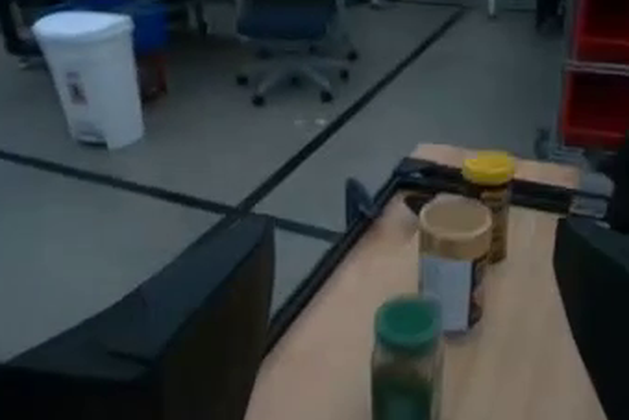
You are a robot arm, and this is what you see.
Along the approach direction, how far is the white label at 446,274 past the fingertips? 319 millimetres
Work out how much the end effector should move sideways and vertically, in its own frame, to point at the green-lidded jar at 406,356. right: 16 millimetres and down: 203 millimetres
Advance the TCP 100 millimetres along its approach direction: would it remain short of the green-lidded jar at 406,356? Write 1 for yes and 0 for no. 1
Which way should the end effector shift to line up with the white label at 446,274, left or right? right
